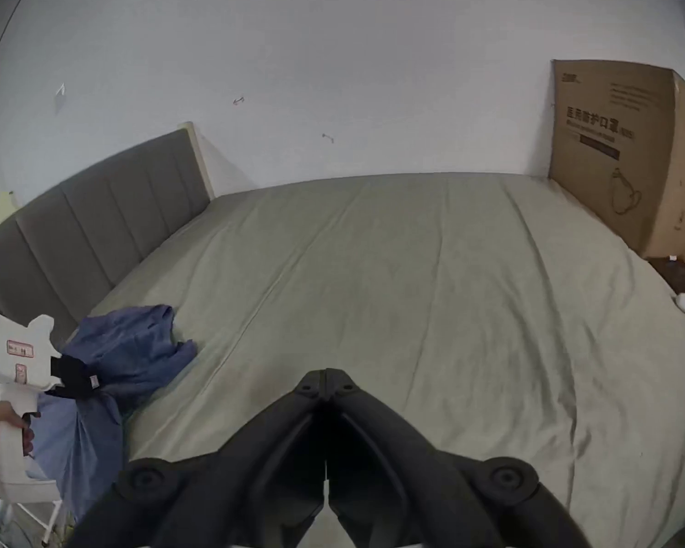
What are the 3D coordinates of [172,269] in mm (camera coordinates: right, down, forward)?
(-452, -9, 597)

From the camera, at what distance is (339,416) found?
81 millimetres

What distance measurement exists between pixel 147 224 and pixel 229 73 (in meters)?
0.665

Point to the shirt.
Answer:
(136,352)

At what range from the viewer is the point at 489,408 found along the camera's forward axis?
247 millimetres

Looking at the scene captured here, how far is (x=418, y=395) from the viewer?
28.0cm

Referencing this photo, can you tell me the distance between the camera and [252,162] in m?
0.995

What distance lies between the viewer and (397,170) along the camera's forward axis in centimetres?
94.7

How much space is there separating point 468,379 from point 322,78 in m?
0.983

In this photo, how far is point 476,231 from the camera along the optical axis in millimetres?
539

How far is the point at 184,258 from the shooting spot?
0.636m

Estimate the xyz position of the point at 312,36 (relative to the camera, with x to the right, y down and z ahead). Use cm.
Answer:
(-8.7, -83.4, 66.1)

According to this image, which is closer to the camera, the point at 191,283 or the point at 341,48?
the point at 191,283

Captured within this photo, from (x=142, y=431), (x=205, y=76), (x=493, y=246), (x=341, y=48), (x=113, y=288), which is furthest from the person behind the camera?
(x=205, y=76)

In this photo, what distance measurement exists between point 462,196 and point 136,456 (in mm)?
928

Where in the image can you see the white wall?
[311,33]

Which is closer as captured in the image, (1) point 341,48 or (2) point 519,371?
(2) point 519,371

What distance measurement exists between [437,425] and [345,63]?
102.1cm

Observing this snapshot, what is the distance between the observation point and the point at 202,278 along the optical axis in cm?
53.7
